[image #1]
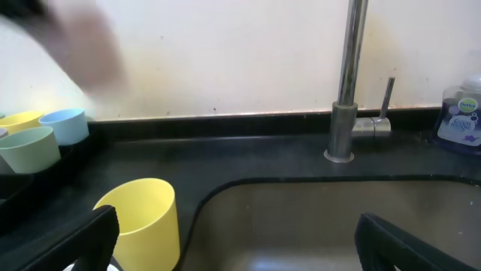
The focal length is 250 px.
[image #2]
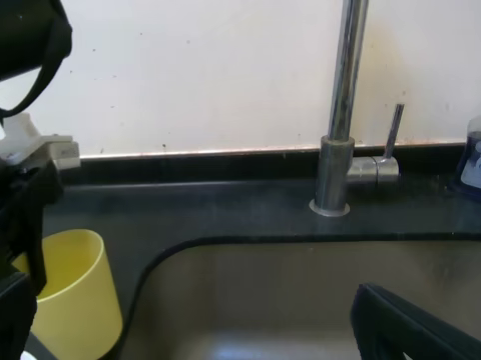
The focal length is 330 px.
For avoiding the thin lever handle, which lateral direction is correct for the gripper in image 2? left
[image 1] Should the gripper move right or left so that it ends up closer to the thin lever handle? right
